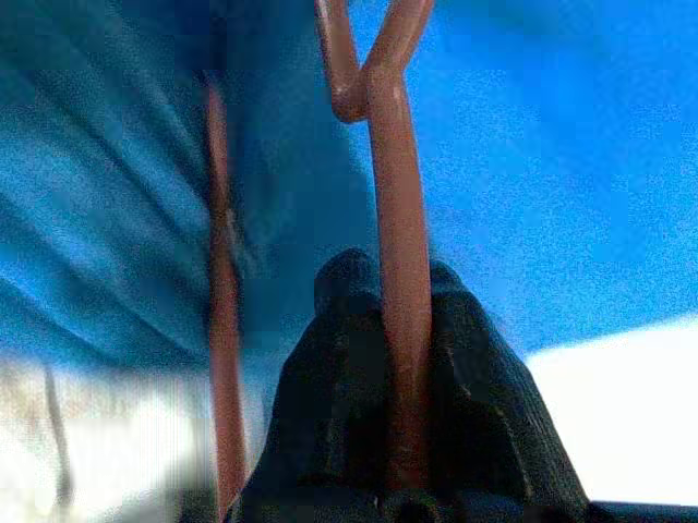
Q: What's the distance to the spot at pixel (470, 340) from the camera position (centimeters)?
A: 6.4 cm.
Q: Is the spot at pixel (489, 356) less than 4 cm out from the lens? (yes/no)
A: No.
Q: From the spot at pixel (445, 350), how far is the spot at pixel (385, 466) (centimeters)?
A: 1.9 cm.
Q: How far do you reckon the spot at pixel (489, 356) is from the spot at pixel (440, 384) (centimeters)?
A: 0.8 cm.
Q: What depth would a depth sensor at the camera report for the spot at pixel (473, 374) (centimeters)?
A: 5.9 cm.
